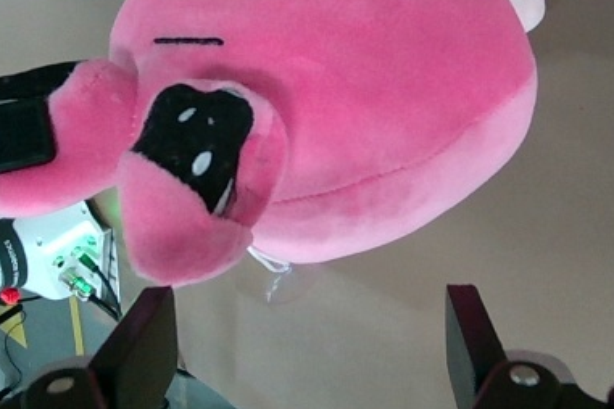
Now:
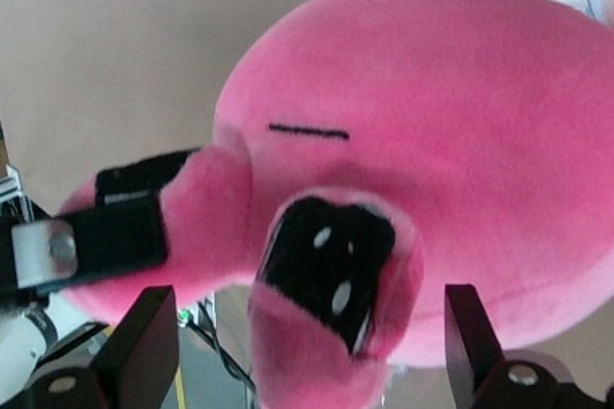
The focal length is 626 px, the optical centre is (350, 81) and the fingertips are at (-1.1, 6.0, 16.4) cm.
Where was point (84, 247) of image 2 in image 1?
out of view
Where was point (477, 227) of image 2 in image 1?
[335, 118]
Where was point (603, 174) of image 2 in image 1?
[450, 74]
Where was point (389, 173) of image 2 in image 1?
[256, 71]
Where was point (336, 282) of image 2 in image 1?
[197, 150]
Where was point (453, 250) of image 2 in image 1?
[313, 138]
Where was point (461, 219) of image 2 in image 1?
[320, 110]
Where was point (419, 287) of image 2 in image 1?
[281, 169]
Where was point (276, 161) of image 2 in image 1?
[159, 70]
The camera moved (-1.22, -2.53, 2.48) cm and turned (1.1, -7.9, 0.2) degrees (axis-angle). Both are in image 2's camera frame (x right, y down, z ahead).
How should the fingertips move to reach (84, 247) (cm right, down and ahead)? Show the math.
Match in image 1: out of view, so can't triangulate
Depth by eye: about 18.0 cm
Right of the camera = (x - centre x) * depth / focal length = (84 - 350) * 18.0 / 626 = -7.6 cm
Down from the camera = (y - centre y) * depth / focal length = (247 - 81) * 18.0 / 626 = 4.8 cm
From the fingertips = (right, down, depth) - fingertips = (-7.6, 4.8, 18.0) - (-1.1, 6.0, 16.4) = (-6.5, -1.2, 1.6) cm
Would closing now pinch that exact spot? no
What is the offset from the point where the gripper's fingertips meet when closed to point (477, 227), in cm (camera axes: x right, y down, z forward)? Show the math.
Match in image 1: (335, 118)
Lens distortion: small
Corrected for the turn = (335, 118) rotated by (-1.1, 7.9, -0.2) degrees = (422, 130)
Shift in y = 130 - 227 = -97 px
Pixels from centre = 130 - 81 = 49 px
Depth = (focal length * move down - pixels from centre * move ahead) / shift = (626 * (-2.53) - 49 * 2.48) / (-97) = (-1583.78 - 121.52) / (-97) = -1705.3 / (-97) = 17.6 cm
Right of the camera = (x - centre x) * depth / focal length = (477 - 350) * 17.6 / 626 = 3.6 cm
Down from the camera = (y - centre y) * depth / focal length = (227 - 81) * 17.6 / 626 = 4.1 cm
From the fingertips = (right, down, depth) - fingertips = (3.6, 4.1, 17.6) - (-1.1, 6.0, 16.4) = (4.7, -1.9, 1.2) cm
Would closing now pinch that exact spot? maybe
